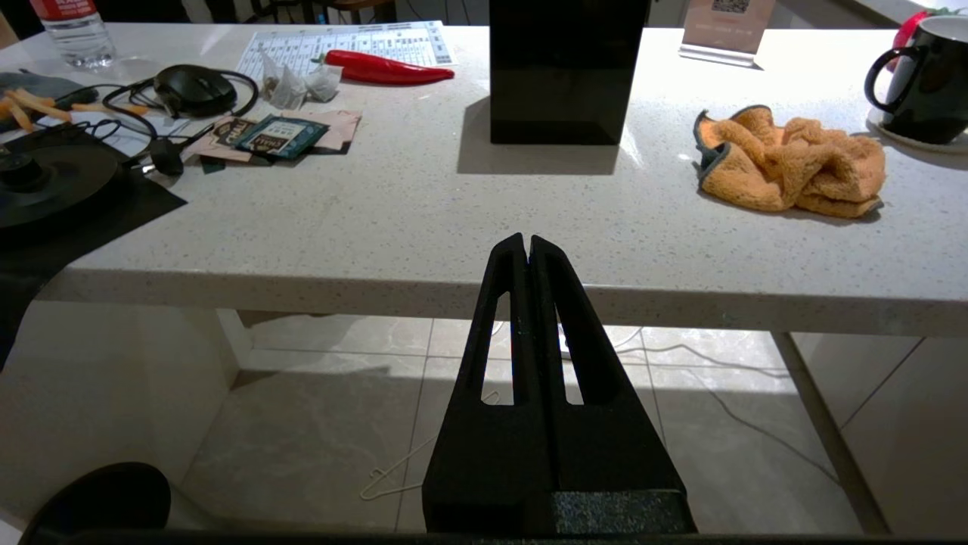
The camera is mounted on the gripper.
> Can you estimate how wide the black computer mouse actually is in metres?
0.093 metres
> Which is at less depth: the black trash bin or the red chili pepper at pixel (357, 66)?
the red chili pepper
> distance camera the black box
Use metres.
0.449 metres
